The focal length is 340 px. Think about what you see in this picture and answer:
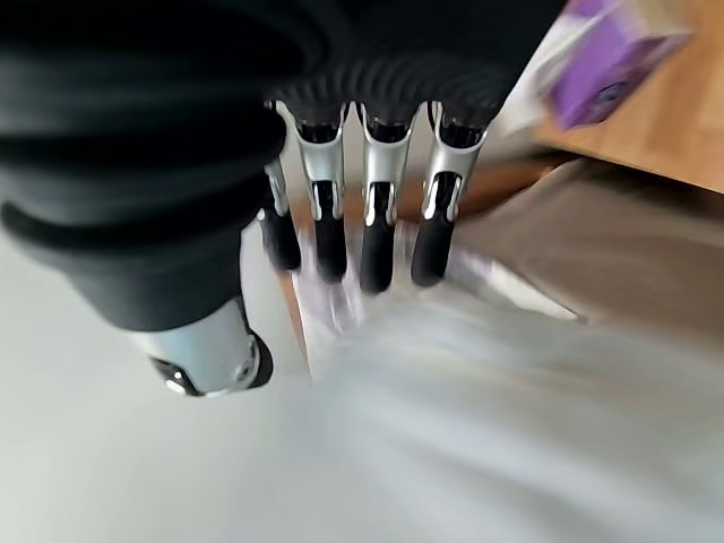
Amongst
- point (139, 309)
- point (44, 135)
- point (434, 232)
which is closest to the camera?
point (44, 135)

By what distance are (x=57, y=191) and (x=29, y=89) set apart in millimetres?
16

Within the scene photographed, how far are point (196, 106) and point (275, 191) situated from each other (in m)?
0.08

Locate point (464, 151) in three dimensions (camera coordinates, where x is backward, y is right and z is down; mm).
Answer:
(-120, 39, -47)

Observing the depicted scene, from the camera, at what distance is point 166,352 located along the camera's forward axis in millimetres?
106

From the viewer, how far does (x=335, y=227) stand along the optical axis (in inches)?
6.15

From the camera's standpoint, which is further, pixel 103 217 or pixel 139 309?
pixel 139 309

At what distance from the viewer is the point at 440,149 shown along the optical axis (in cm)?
12.3

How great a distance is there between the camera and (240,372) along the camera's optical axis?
13.2 cm

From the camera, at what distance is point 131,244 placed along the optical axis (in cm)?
6.4

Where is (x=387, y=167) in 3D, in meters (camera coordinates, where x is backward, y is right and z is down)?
(-0.137, 0.014, -0.047)

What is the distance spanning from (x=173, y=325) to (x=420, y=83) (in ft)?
0.29

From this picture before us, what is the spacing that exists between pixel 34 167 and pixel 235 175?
0.097ft

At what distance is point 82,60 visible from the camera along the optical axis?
0.137 feet

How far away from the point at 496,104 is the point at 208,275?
0.08 m

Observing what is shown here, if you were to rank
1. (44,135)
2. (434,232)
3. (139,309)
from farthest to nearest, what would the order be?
(434,232) → (139,309) → (44,135)

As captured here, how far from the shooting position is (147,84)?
4.6 cm

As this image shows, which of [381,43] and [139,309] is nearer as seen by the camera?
[381,43]

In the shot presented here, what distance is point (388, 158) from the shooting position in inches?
5.26

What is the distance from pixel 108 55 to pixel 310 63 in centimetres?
2.9

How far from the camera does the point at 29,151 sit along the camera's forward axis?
0.163 feet

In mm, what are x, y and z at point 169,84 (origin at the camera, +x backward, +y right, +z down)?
(-47, -26, -28)

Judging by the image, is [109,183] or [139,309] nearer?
[109,183]
